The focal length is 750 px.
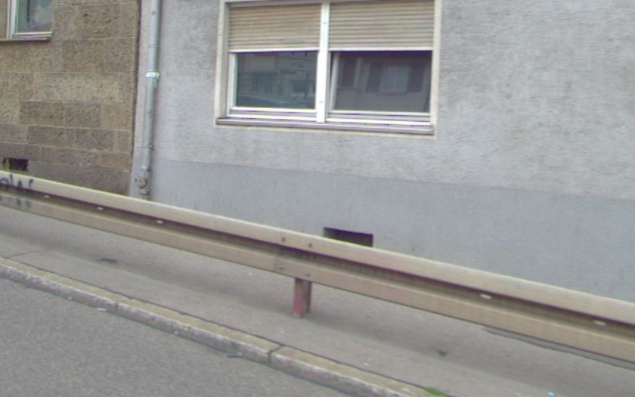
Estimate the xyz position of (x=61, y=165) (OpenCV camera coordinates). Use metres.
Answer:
(-3.19, -0.41, 9.34)

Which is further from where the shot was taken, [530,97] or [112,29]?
[112,29]

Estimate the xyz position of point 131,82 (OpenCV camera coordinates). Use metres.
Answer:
(-2.18, -1.30, 8.65)

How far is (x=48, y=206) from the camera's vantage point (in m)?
6.49

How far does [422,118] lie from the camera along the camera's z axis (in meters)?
6.94

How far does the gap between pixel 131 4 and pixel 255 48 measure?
177 centimetres

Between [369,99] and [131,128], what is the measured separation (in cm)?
305

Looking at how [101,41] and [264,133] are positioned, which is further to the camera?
[101,41]

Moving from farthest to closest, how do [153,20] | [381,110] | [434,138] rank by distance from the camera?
[153,20], [381,110], [434,138]

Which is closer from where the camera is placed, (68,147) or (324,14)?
(324,14)

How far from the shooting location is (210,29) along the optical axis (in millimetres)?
8030

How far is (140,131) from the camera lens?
869 cm

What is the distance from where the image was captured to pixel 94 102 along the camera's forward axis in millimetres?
8995

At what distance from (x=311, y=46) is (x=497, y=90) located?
6.79 feet

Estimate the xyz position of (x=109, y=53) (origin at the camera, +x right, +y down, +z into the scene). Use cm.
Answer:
(-248, -167, 882)

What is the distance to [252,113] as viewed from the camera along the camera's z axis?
7.95 m

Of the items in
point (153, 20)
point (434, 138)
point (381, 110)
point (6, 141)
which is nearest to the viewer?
point (434, 138)

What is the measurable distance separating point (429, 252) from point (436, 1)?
7.23ft

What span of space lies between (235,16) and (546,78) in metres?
3.50

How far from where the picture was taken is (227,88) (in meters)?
8.08

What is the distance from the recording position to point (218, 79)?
8.03 meters

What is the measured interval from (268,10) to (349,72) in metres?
1.18

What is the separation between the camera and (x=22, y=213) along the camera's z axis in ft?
25.5
